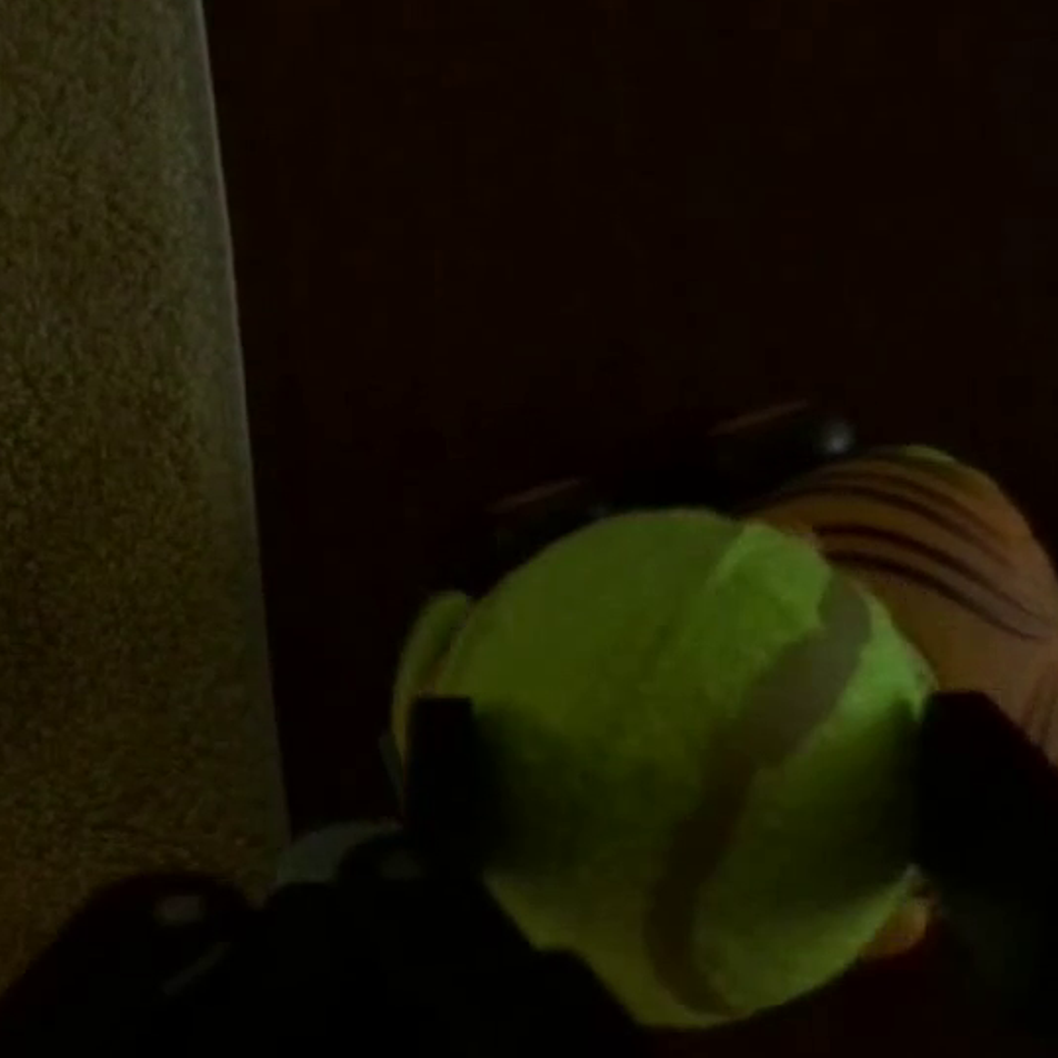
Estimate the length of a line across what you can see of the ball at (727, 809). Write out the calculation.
Real span ≈ 6.0 cm
Edges: (558, 541), (835, 978)
Span in pixels = √((835 − 558)² + (978 − 541)²) = 517 px
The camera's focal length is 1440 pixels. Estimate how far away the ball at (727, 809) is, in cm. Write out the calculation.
Distance from the camera = focal length × real span / span in pixels = 1440 × 6.0 / 517 = 16.7 cm
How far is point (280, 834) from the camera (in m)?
0.273
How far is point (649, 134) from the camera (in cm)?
27.2
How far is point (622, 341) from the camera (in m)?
0.276
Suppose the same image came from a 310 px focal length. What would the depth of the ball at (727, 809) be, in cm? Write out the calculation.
Distance from the camera = focal length × real span / span in pixels = 310 × 6.0 / 517 = 3.6 cm
